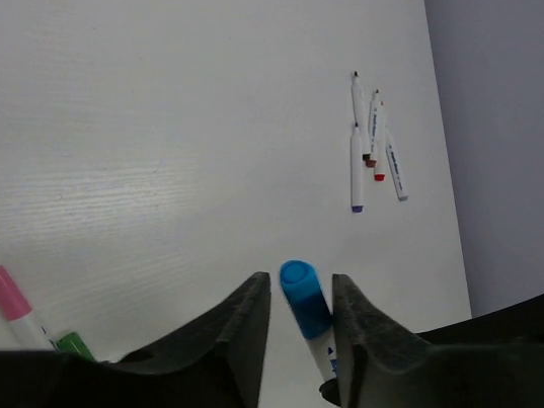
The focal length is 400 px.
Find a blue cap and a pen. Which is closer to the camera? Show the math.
Blue cap: at (299, 281), depth ~ 12.2 cm
Pen: at (356, 142), depth ~ 48.0 cm
Depths: 12.2 < 48.0
Closer to the camera: blue cap
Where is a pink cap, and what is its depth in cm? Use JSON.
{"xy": [4, 292], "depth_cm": 21.6}
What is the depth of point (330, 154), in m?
0.450
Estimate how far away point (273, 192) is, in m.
0.379
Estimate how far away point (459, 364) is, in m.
0.033
